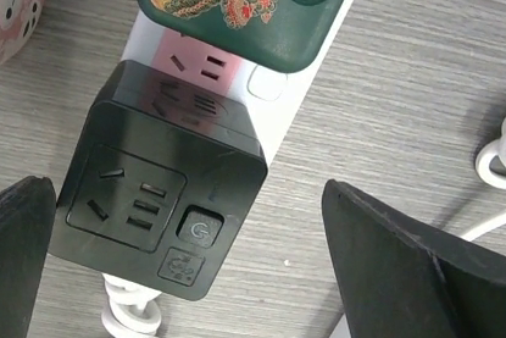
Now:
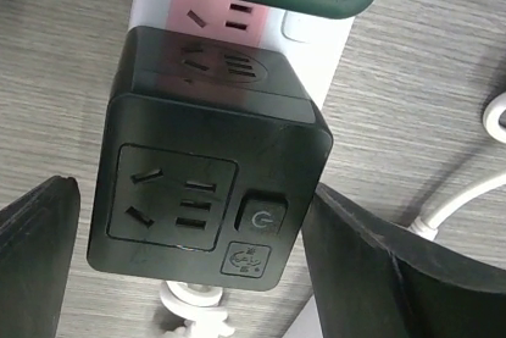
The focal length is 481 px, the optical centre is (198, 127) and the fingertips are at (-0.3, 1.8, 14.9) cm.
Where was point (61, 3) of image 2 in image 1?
[102, 68]
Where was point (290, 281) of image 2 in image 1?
[304, 323]
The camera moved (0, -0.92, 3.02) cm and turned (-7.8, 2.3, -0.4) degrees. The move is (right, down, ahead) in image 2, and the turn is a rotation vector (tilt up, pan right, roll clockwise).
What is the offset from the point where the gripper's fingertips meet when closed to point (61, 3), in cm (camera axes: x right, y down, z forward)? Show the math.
In image 1: (102, 68)
Lens distortion: small
Corrected for the turn = (102, 68) rotated by (7.8, -2.3, 0.4) degrees = (80, -2)
Disparity in x = 80 - 61 = 19 px
Pixels from centre = 80 - 198 = -118 px
Depth = (focal length * move right - pixels from centre * move ahead) / disparity = (481 * 0 - (-118) * 3.02) / 19 = (0 - (-356.36)) / 19 = 356.36 / 19 = 18.8 cm
Right of the camera = (x - centre x) * depth / focal length = (61 - 198) * 18.8 / 481 = -5.4 cm
Down from the camera = (y - centre y) * depth / focal length = (3 - 127) * 18.8 / 481 = -4.8 cm
Offset = (right, down, depth) - fingertips = (-5.4, -4.8, 18.8) - (-0.3, 1.8, 14.9) = (-5.1, -6.6, 3.9) cm
Would the fingertips close on that exact spot? no
